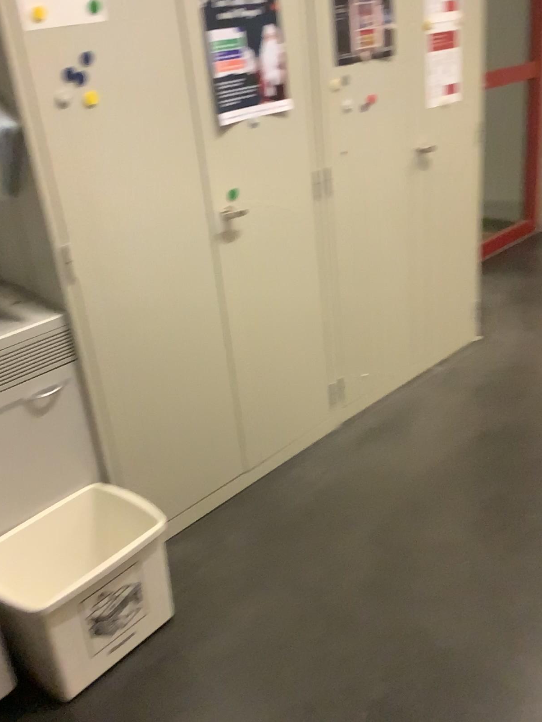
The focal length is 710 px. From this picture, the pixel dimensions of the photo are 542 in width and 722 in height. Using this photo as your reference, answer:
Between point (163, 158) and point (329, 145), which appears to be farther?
point (329, 145)

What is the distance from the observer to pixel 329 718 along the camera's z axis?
5.34 ft

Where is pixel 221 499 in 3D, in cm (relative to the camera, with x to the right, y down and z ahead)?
(-17, 46, 239)

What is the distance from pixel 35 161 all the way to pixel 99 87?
25cm

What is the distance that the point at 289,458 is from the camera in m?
2.59

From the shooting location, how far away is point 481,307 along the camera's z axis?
12.1 feet

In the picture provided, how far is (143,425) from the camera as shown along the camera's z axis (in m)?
2.11

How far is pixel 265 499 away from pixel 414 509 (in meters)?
0.49

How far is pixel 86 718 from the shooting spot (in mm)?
1691

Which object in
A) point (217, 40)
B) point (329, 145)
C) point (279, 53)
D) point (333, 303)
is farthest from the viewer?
point (333, 303)

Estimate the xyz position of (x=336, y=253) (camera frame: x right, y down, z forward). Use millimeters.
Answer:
(235, -390, 2565)

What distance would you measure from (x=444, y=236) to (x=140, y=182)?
5.23 feet

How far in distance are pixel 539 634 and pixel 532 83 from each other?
3795 mm

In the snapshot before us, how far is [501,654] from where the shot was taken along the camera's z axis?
174 centimetres

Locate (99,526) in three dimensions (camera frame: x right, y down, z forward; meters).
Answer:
(-0.48, 0.46, 2.02)

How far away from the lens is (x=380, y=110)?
2549 millimetres

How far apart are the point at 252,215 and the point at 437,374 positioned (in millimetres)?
1288

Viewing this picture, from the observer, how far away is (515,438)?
2589 mm

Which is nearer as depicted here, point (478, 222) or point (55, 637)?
point (55, 637)

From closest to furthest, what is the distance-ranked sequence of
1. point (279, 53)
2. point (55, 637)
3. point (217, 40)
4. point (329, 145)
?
point (55, 637), point (217, 40), point (279, 53), point (329, 145)

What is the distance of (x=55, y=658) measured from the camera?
168 cm

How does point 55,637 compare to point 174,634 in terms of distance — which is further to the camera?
point 174,634

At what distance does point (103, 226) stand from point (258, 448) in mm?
1004
